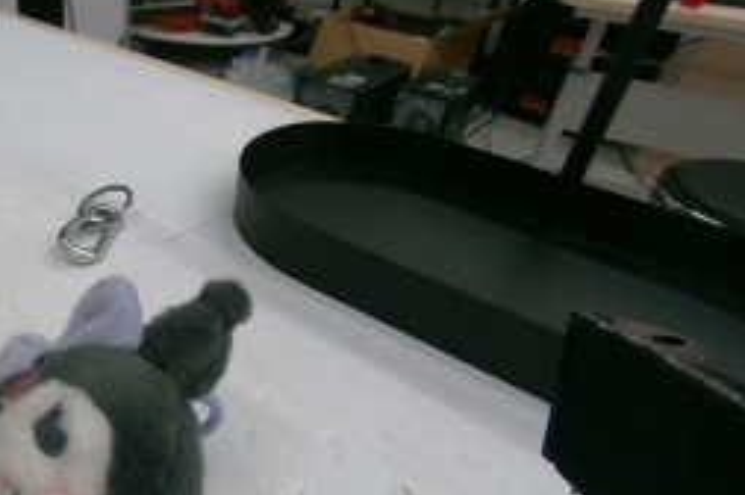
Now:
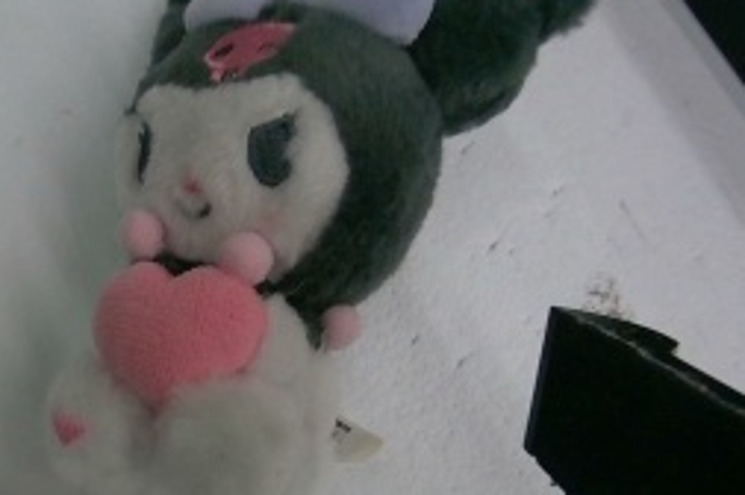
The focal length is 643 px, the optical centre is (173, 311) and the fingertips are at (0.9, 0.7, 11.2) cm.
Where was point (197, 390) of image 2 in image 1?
out of view
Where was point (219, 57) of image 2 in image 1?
[8, 395]
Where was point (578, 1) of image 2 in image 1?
[239, 301]
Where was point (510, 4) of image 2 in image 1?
[196, 312]
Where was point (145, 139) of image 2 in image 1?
out of view
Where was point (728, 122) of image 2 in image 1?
[427, 365]
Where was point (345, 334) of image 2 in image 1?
out of view
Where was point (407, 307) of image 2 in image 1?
out of view
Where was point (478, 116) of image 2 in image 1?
[206, 379]
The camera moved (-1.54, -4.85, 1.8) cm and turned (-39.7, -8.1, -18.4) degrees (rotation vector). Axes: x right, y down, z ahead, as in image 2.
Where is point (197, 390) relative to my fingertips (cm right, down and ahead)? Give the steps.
Same point in image 1: out of view, so can't triangulate
Estimated depth ≈ 9.9 cm
Right of the camera = (x - centre x) · depth / focal length = (197 - 173) · 9.9 / 643 = 0.4 cm
Down from the camera = (y - centre y) · depth / focal length = (390 - 311) · 9.9 / 643 = 1.2 cm
From the fingertips = (right, down, depth) - fingertips = (0.4, 1.2, 9.9) - (0.9, 0.7, 11.2) = (-0.5, 0.5, -1.3) cm
Between the fingers? yes
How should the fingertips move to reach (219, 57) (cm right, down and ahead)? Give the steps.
Same point in image 1: (8, 395)
Lens distortion: small
Corrected for the turn = (8, 395) rotated by (39.7, 8.1, 18.4) degrees = (143, -138)
Parallax in y = -138 - 57 = -195 px
Pixels from centre = -138 - 311 = -449 px
Depth = (focal length · move down - pixels from centre · move ahead) / parallax = (643 · (-4.85) - (-449) · 1.8) / (-195) = (-3118.55 - (-808.2)) / (-195) = -2310.35 / (-195) = 11.8 cm
Right of the camera = (x - centre x) · depth / focal length = (219 - 173) · 11.8 / 643 = 0.8 cm
Down from the camera = (y - centre y) · depth / focal length = (57 - 311) · 11.8 / 643 = -4.7 cm
From the fingertips = (right, down, depth) - fingertips = (0.8, -4.7, 11.8) - (0.9, 0.7, 11.2) = (-0.1, -5.4, 0.6) cm
Between the fingers? no
